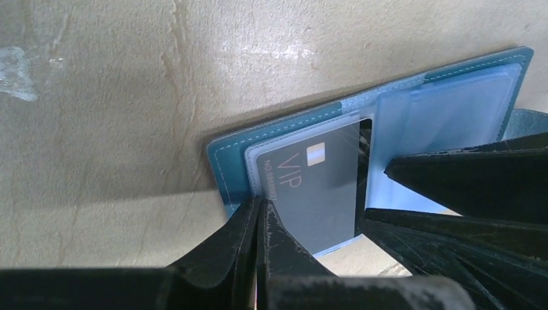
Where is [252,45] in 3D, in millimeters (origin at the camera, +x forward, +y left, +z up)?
(119, 8, 39)

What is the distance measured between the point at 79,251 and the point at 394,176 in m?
0.154

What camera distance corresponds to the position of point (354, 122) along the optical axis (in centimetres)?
14.6

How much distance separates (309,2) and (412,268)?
114 mm

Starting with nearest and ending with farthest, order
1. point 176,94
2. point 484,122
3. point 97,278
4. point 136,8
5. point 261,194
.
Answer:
point 97,278 → point 136,8 → point 176,94 → point 261,194 → point 484,122

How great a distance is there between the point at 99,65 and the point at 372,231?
12.5 cm

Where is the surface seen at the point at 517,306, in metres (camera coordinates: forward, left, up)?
(0.116, -0.086, -0.053)

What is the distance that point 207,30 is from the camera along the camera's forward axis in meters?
0.111

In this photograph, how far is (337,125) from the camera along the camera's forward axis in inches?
5.65

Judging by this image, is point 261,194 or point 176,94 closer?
point 176,94

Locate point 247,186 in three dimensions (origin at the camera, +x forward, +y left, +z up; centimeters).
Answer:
(14.7, 1.1, -1.4)

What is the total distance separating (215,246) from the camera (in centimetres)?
9.0

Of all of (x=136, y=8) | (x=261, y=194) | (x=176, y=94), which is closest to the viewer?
(x=136, y=8)

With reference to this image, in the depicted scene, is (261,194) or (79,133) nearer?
(79,133)

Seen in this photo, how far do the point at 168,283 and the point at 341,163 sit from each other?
0.131 m

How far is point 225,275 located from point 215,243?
0.024 metres

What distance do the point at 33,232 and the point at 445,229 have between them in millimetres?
162

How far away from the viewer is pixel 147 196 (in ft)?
0.474

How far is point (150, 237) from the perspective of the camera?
0.160m

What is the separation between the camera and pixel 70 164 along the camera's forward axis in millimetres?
125

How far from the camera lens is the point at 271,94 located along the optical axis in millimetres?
133

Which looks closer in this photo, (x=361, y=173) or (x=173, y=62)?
(x=173, y=62)

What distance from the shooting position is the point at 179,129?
0.130m
